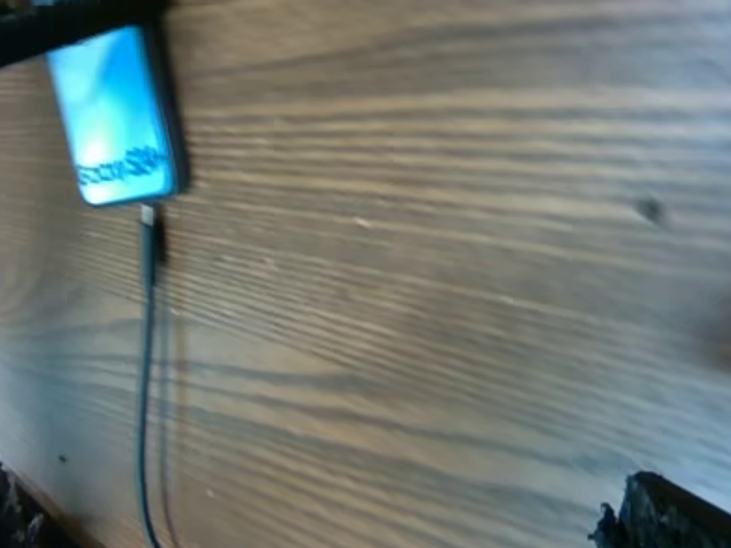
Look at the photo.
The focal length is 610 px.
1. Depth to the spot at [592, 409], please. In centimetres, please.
13.6 cm
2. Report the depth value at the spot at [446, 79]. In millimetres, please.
138 mm
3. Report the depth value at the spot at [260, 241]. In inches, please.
7.6 in
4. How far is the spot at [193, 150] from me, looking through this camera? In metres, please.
0.204 m
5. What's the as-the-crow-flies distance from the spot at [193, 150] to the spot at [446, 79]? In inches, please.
4.0 in
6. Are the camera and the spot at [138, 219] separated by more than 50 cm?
Nope
